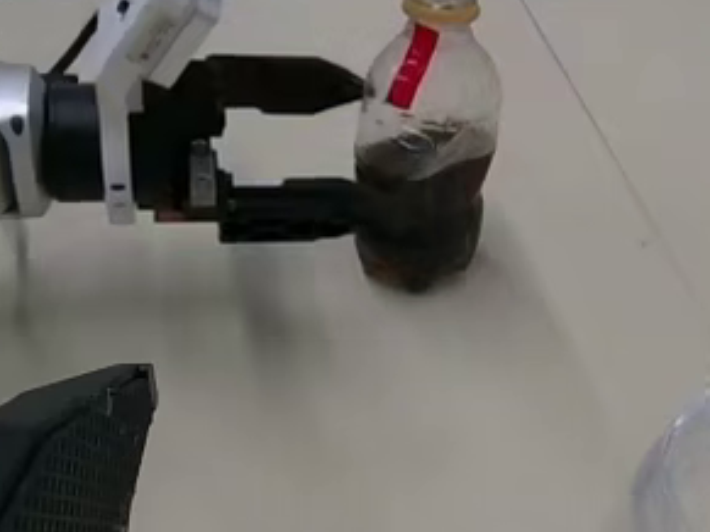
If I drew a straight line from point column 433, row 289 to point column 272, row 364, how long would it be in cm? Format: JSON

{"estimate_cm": 9.4}

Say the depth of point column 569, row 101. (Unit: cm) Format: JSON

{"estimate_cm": 62.6}

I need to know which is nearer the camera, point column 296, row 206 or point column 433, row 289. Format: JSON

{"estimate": "point column 296, row 206"}

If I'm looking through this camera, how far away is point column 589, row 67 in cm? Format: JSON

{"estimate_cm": 65.9}

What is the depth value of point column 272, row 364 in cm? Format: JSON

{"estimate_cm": 44.7}

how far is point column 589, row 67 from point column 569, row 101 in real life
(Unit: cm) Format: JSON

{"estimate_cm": 4.9}

